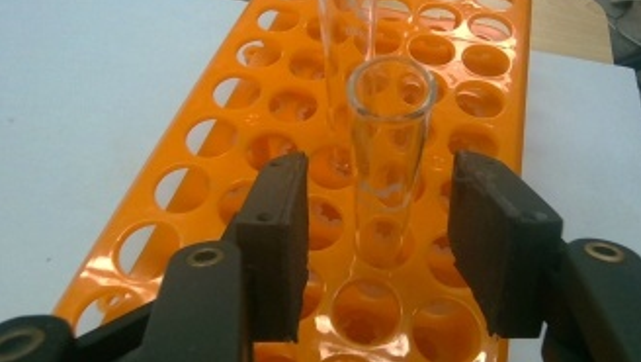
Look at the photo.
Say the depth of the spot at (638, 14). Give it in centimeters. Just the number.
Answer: 136.4
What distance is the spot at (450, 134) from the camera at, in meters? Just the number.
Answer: 0.151
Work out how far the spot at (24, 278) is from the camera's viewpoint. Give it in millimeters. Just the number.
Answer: 177
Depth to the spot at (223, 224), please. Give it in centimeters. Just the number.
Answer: 13.5
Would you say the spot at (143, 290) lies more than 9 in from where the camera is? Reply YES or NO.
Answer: NO
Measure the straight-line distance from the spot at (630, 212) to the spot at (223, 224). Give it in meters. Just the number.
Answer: 0.184
